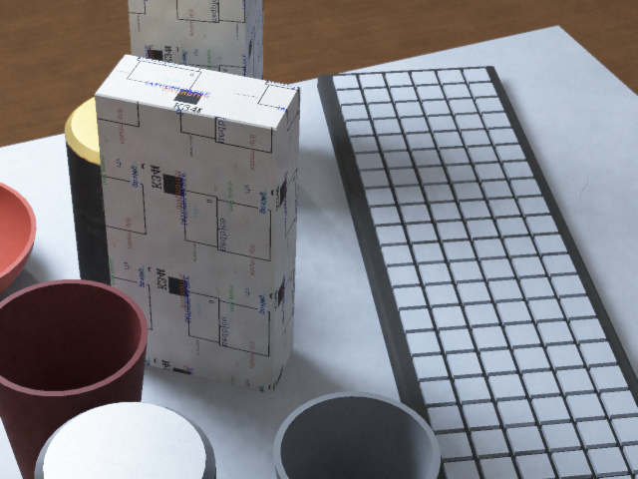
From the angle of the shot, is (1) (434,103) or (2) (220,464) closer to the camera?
(2) (220,464)

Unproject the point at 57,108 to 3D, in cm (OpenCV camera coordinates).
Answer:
(-41.4, -20.7, 212.5)

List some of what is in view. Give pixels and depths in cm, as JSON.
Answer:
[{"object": "keyboard", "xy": [479, 279], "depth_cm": 78.8}]

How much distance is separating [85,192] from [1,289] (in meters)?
0.079

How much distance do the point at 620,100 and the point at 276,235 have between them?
1.318 ft

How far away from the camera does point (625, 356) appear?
74.5 cm

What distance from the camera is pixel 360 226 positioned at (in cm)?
82.8

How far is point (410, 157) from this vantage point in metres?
0.884

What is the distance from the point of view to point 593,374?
729mm

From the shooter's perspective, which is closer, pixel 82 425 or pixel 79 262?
pixel 82 425

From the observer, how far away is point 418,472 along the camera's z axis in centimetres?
59.1

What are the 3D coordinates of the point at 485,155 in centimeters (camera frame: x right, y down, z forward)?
(11.0, -5.5, 88.4)

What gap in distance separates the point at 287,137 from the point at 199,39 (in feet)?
0.544

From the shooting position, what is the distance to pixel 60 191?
34.12 inches

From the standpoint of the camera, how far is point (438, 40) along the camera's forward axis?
91.48 inches

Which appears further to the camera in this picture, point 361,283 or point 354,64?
point 354,64

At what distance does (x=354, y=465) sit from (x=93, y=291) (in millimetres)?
153

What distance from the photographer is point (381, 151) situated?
888 millimetres
